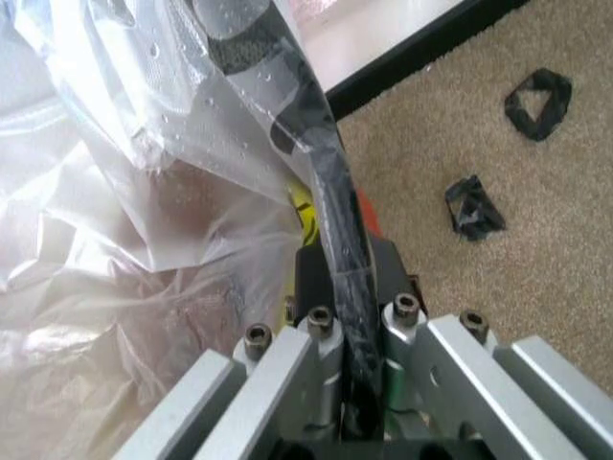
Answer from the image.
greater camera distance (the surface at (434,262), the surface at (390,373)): surface at (434,262)
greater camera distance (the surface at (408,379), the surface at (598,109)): surface at (598,109)
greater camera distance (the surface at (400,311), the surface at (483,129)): surface at (483,129)
